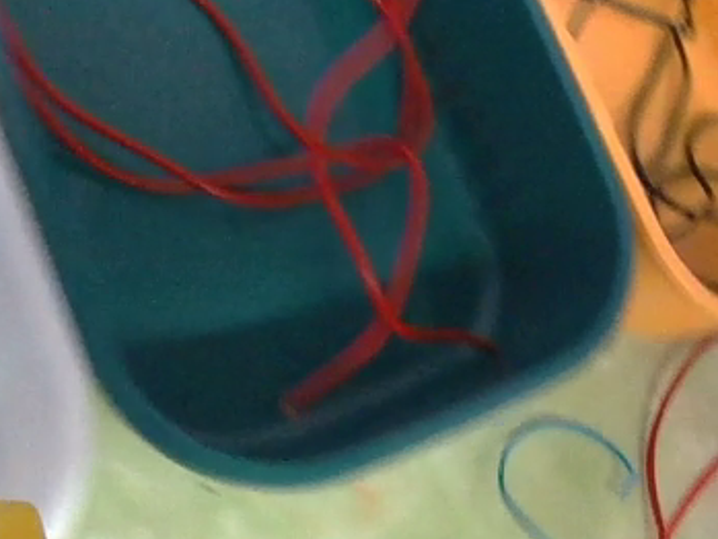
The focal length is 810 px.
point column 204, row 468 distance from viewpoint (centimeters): 17.9
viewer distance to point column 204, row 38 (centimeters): 28.2
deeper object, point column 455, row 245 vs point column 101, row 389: point column 455, row 245
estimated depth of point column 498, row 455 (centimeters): 28.0
